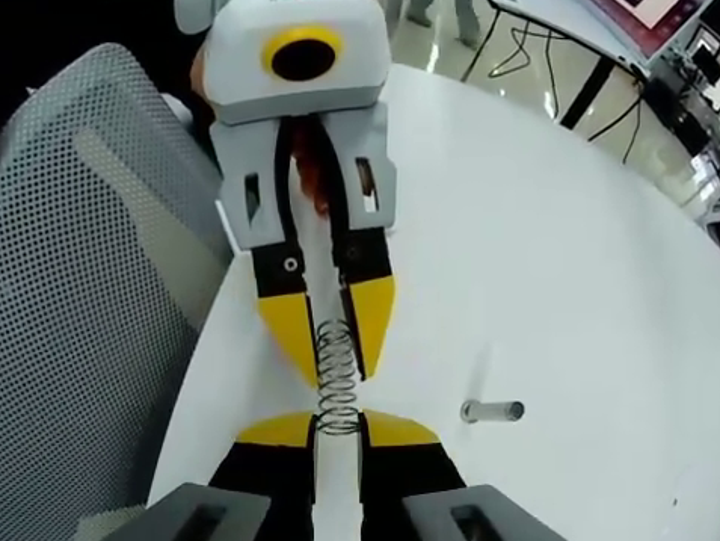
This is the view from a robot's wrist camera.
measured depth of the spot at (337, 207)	148 mm
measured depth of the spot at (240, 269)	225 mm
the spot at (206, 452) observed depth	168 mm
